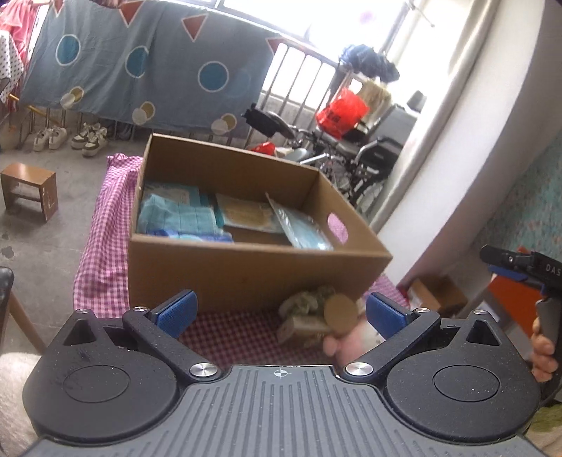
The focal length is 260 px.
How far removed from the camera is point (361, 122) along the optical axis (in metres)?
1.60

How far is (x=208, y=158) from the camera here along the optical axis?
0.44 m

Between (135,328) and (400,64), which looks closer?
(135,328)

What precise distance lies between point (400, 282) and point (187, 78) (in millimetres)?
1637

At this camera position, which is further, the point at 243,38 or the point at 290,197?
the point at 243,38

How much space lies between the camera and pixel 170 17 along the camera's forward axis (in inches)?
41.53

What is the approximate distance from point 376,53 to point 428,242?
1.10 m

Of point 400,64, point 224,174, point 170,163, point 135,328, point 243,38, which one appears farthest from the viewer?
point 400,64

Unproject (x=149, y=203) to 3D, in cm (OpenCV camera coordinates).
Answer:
(-18.4, -3.8, 32.9)

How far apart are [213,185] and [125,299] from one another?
276 millimetres

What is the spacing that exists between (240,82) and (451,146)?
50.54 inches

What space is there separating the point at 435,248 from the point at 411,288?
9.14 inches

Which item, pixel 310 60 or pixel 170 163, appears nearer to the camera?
pixel 170 163

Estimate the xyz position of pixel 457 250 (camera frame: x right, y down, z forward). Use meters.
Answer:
(0.882, 0.097, 1.121)

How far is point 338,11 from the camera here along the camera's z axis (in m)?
1.46

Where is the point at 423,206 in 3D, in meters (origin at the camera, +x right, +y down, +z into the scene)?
(0.611, -0.107, 1.030)

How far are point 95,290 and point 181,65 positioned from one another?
1.55 metres

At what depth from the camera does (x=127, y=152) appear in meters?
1.37

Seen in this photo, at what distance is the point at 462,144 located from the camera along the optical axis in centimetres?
85.4

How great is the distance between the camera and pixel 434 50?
4.452 ft

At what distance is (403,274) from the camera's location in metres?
1.09

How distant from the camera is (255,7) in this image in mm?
1316

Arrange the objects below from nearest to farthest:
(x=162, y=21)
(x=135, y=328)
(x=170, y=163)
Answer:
(x=135, y=328) < (x=170, y=163) < (x=162, y=21)
